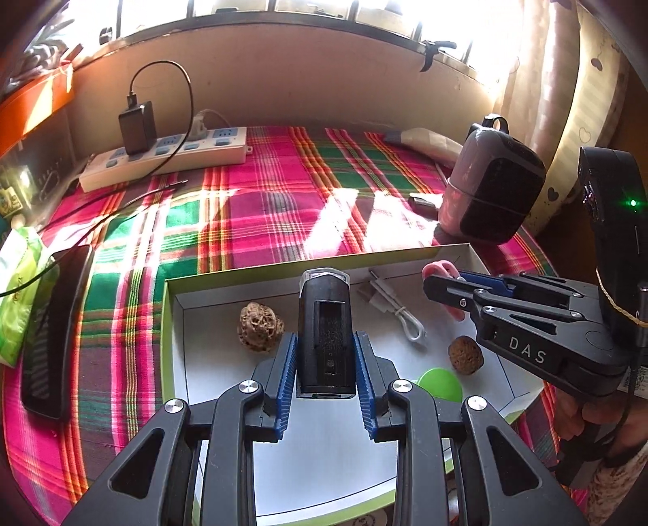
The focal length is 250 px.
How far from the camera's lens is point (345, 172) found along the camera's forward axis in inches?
11.95

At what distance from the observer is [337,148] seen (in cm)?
34.8

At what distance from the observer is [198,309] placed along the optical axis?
15.6 centimetres

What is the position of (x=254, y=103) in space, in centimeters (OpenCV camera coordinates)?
(-12.1, -30.2, 35.1)

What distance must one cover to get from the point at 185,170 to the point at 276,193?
0.131m

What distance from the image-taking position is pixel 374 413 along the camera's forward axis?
69 millimetres

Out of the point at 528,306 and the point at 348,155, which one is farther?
the point at 348,155

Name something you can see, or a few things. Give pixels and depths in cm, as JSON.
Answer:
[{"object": "plaid-covered desk", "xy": [258, 210], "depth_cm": 22.8}, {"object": "white tray", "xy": [177, 324], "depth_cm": 13.8}, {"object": "black bike light", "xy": [324, 328], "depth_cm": 11.0}, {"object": "walnuts", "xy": [258, 327], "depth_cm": 13.0}]

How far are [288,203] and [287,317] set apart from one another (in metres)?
0.123

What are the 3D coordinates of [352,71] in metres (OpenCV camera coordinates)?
(0.052, -0.369, 0.340)

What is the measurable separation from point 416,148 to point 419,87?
160 mm

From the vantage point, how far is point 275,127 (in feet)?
1.188

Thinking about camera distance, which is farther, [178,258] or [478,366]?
[178,258]

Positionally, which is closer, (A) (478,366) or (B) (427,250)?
(A) (478,366)

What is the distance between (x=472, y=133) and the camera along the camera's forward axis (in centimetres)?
18.1

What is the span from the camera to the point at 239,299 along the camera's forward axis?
0.536 ft

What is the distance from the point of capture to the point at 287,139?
0.341 metres

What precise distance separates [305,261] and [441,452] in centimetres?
12.8
